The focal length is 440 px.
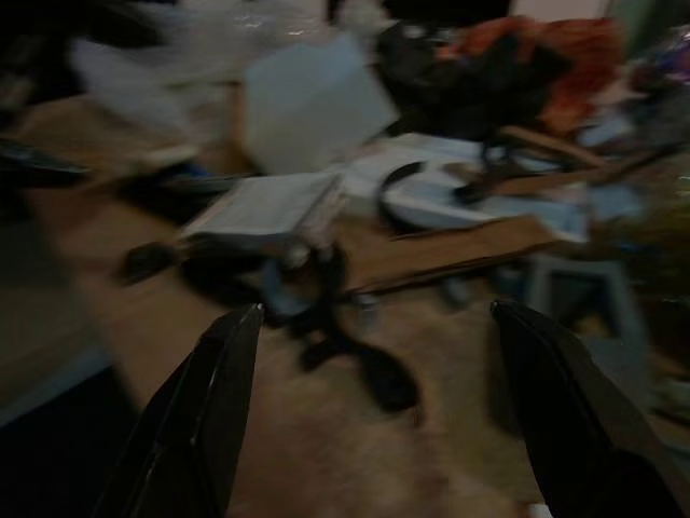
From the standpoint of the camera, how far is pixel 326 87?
296mm

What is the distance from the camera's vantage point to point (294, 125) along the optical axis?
1.002ft

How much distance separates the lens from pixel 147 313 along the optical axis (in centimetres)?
22.5

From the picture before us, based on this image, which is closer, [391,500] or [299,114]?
[391,500]

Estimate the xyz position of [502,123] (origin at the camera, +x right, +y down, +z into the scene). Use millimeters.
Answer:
(129, -104, 355)

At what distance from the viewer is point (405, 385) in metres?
0.183

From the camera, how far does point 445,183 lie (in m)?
0.297

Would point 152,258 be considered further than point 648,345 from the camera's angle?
Yes

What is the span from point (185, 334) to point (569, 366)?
18.3cm

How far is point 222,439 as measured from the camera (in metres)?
0.075

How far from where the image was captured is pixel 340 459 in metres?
0.163

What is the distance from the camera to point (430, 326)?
21.3cm

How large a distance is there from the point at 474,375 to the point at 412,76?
10.46 inches

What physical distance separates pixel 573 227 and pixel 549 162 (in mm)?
81

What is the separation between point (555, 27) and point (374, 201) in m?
0.284

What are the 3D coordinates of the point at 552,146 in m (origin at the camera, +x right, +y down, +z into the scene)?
(0.154, -0.078, 0.322)

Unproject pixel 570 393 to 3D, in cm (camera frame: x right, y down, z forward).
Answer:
(3.7, 2.3, 7.0)

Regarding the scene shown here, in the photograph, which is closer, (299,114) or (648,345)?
(648,345)

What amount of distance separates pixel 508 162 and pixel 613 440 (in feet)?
0.888

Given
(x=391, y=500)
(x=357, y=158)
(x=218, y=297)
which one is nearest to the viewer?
(x=391, y=500)

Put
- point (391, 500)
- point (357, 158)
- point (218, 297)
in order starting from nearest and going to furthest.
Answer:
1. point (391, 500)
2. point (218, 297)
3. point (357, 158)

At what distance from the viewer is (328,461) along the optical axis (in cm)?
16.3
